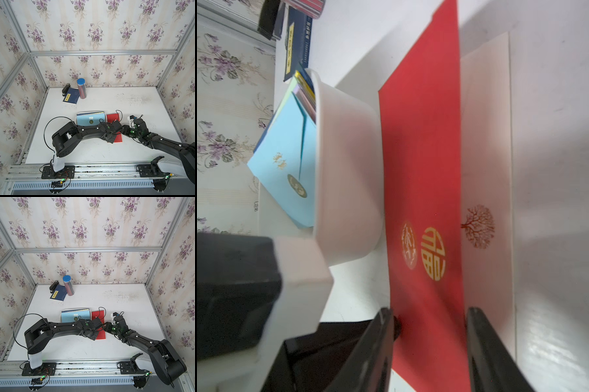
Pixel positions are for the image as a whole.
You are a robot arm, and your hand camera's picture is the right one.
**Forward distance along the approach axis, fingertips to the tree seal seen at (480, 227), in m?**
0.048

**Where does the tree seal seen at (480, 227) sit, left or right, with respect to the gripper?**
right

